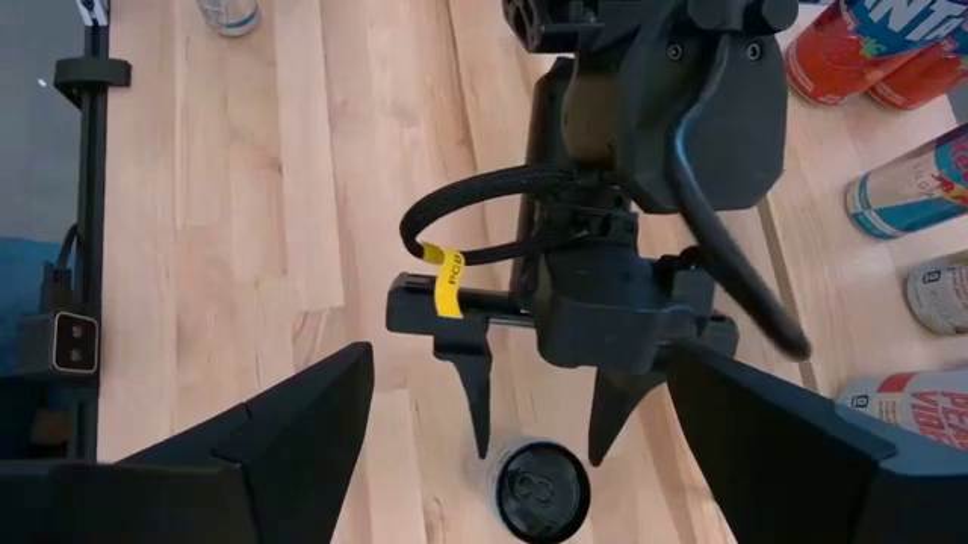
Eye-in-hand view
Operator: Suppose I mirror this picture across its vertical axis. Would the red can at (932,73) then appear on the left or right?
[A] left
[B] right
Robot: [A] left
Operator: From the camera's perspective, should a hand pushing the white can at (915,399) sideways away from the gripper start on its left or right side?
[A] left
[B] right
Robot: [A] left
